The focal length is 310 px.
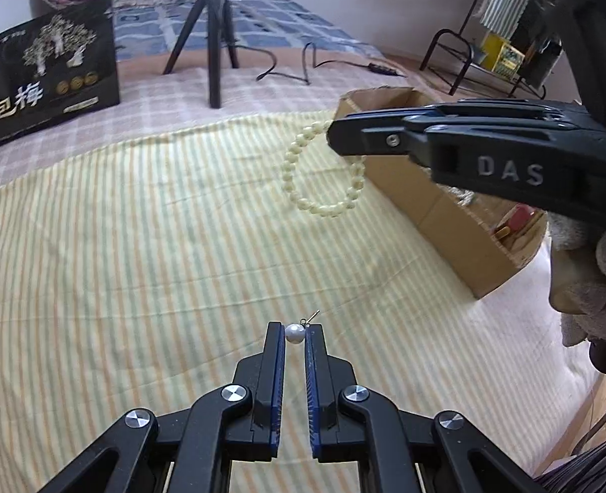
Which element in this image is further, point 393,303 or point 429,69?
point 429,69

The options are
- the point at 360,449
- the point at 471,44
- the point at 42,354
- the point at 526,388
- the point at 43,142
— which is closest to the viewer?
the point at 360,449

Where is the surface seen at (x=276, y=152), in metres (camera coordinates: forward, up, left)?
(0.318, 0.100, 0.027)

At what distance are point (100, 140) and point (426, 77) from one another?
1968 mm

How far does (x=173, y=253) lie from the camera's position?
0.224 metres

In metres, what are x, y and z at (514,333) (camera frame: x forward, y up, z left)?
(0.258, -0.088, -0.220)

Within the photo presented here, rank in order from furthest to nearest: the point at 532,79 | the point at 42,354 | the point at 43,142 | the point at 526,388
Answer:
the point at 532,79 > the point at 43,142 > the point at 526,388 > the point at 42,354

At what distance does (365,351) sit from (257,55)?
516 millimetres

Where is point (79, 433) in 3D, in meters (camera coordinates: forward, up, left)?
(0.131, -0.118, 0.141)

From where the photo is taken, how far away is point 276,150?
12.59 inches

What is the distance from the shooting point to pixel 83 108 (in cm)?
29.3

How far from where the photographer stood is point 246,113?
35.3 centimetres

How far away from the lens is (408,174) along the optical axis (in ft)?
0.907

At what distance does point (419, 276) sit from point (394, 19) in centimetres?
204.8

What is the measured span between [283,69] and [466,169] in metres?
0.473

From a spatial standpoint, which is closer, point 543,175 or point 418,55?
point 543,175

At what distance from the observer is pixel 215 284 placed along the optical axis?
8.61 inches

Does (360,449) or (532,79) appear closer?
(360,449)

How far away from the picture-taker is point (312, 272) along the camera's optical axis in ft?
0.799

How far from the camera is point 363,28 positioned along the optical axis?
1579 mm

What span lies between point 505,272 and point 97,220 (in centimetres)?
35.8

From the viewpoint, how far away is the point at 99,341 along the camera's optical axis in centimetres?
17.0

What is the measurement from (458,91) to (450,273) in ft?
6.391
